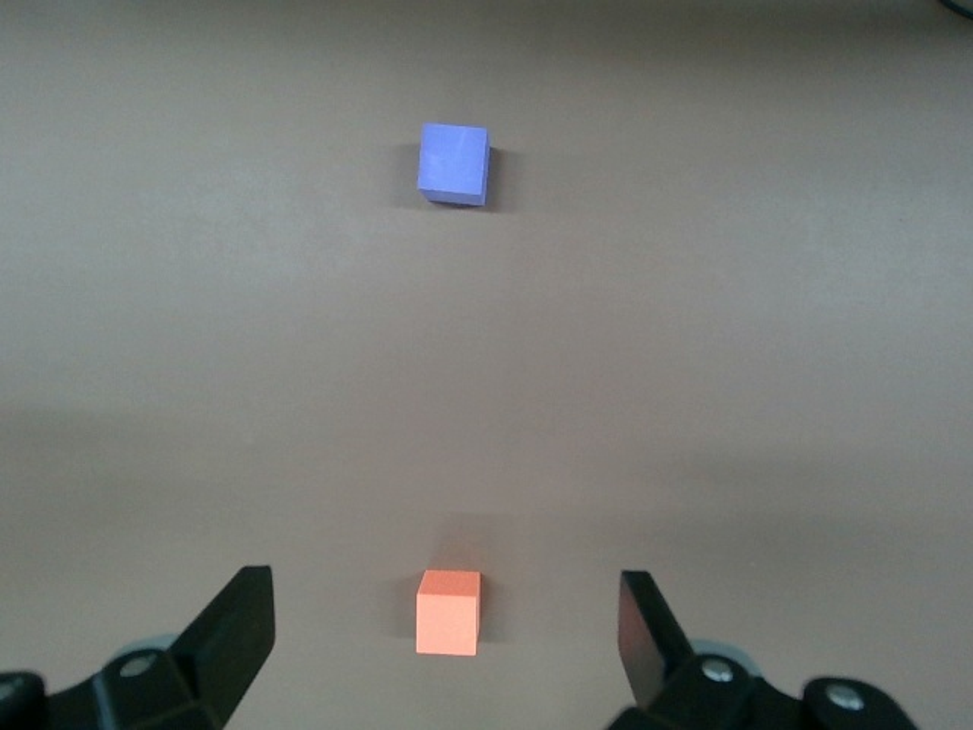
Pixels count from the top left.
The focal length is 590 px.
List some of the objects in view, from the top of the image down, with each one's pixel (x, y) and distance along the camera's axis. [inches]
1. blue cube: [453, 158], 21.3 in
2. orange cube: [447, 601], 23.3 in

